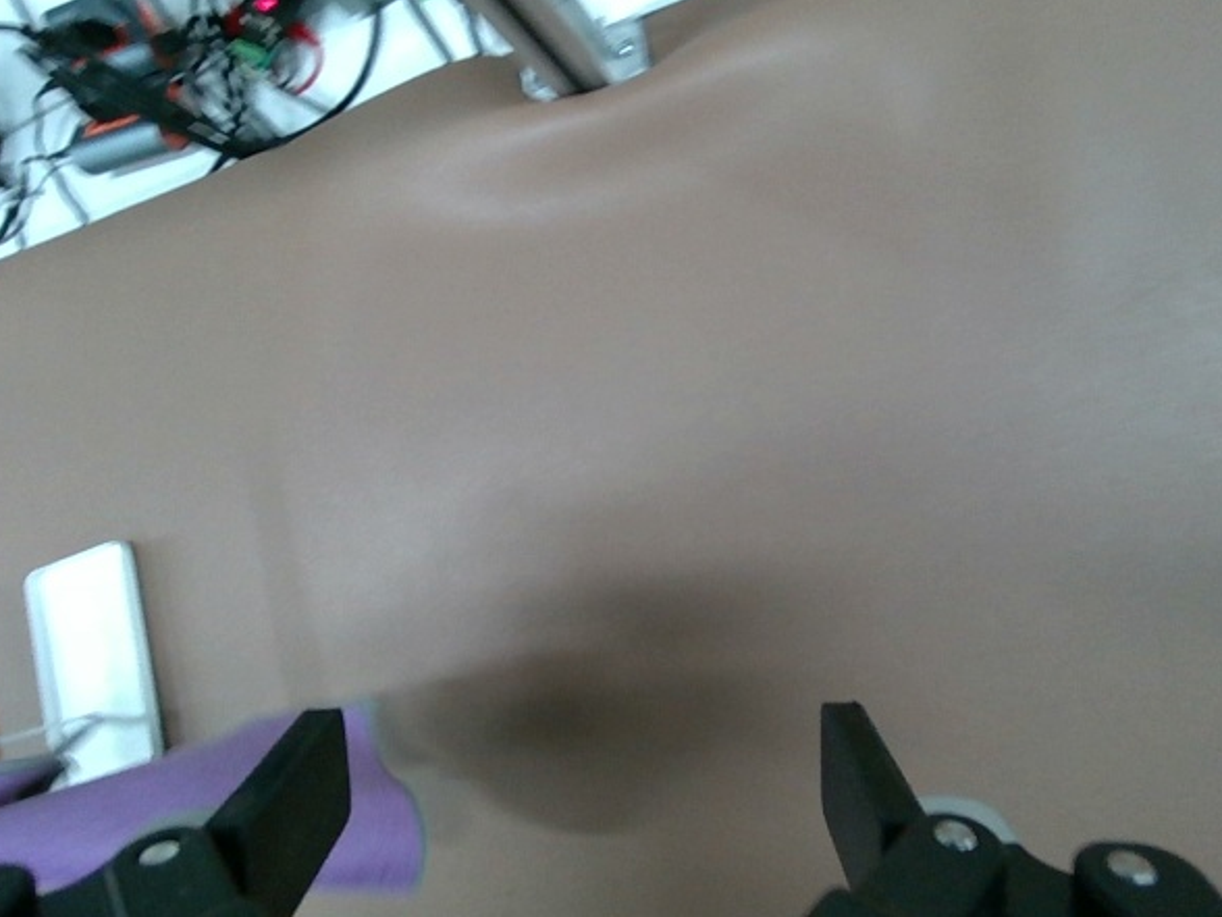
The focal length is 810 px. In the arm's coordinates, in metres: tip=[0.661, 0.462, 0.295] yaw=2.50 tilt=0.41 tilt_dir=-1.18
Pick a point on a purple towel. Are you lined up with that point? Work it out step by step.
Purple towel: at (61, 834)
Where the gripper would land: (808, 574)
Offset right in the picture ~ -0.275 m
Offset up in the picture ~ -0.091 m
Picture right, in the arm's axes = (cos(yaw), sin(yaw)) = (cos(2.50), sin(2.50)) = (-0.801, 0.598)
Picture up, in the arm's axes = (-sin(yaw), cos(yaw)) = (-0.598, -0.801)
Move = offset right * picture right + offset up * picture up = -0.275 * (-0.801, 0.598) + (-0.091) * (-0.598, -0.801) = (0.275, -0.092) m
Goal = tip + move = (0.661, 0.462) + (0.275, -0.092) = (0.936, 0.370) m
Distance to move = sqrt(0.275**2 + (-0.092)**2) = 0.290 m
Lined up (within 0.02 m)? 0.290 >= 0.02, so no
